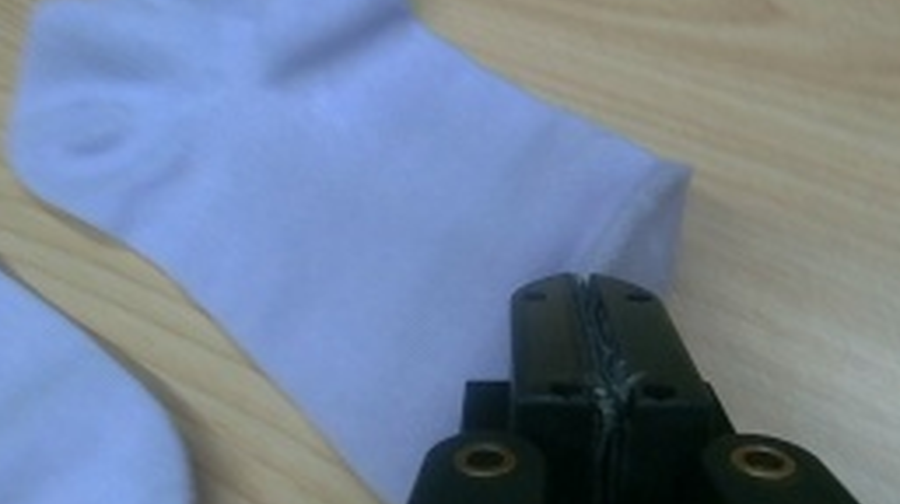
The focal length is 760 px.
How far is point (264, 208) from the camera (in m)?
0.167
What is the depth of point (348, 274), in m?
0.160
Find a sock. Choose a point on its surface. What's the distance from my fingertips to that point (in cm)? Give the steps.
Where the fingertips would meet: at (563, 351), depth ≈ 11.2 cm
Sock: at (253, 124), depth ≈ 17.5 cm
Ahead = object depth - fingertip depth = 17.5 - 11.2 = 6.3 cm
Right of the fingertips ≈ -6.6 cm
Down from the fingertips ≈ -4.9 cm
Straight-line distance = √(ahead² + right² + down²) = √(6.3² + (-6.6)² + (-4.9)²) = 10.4 cm
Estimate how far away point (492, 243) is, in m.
0.158
